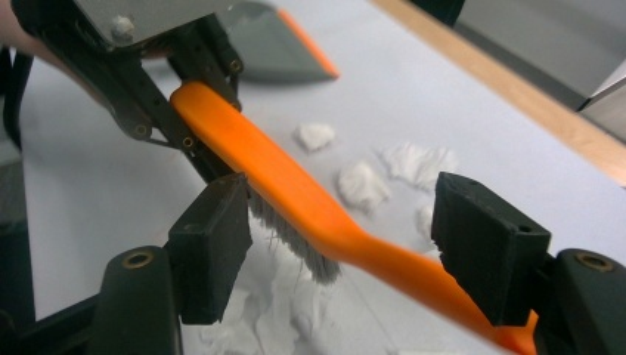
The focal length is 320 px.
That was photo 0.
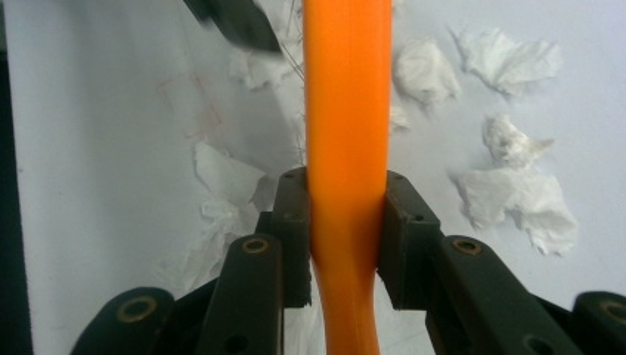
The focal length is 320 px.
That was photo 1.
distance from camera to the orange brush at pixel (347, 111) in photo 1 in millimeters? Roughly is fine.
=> Roughly 80 millimeters
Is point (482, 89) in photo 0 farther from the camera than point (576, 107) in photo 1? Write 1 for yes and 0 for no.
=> 1
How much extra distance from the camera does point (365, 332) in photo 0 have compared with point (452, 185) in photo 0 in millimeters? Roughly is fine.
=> Roughly 132 millimeters
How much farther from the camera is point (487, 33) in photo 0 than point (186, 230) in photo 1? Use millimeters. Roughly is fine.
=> 1673 millimeters
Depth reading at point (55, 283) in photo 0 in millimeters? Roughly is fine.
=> Roughly 226 millimeters
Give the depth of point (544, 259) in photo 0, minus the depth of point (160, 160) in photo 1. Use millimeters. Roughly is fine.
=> -120 millimeters
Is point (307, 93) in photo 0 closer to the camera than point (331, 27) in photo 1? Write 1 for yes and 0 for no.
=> 0
